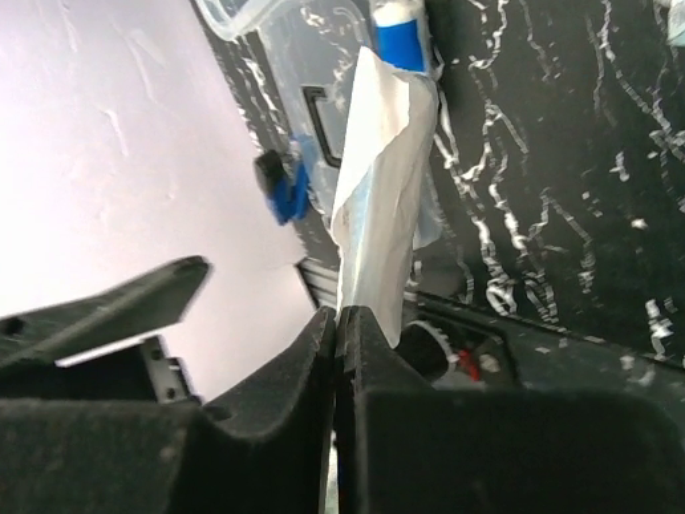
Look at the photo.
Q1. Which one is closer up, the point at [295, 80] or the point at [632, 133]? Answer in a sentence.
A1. The point at [632, 133] is the nearer one.

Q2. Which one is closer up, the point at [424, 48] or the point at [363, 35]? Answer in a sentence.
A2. The point at [424, 48] is the nearer one.

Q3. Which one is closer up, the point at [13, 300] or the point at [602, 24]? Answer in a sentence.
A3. The point at [602, 24] is the nearer one.

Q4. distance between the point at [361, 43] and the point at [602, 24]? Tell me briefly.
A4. Estimated: 20.1 centimeters.

